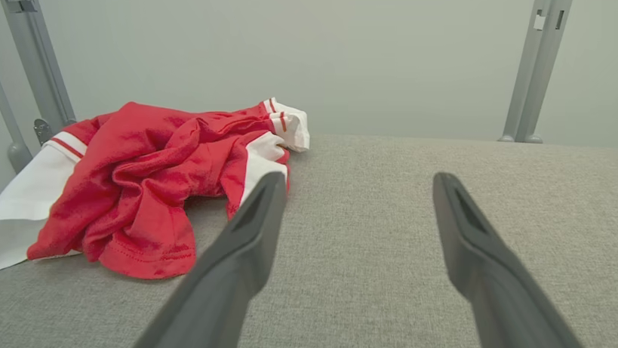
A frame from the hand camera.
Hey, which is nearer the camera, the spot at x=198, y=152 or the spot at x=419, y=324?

spot at x=419, y=324

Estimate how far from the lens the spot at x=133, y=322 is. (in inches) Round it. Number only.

10

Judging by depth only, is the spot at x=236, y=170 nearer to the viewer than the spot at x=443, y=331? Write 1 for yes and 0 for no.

0

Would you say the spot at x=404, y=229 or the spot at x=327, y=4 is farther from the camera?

spot at x=327, y=4

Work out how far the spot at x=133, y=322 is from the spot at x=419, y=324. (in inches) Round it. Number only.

7

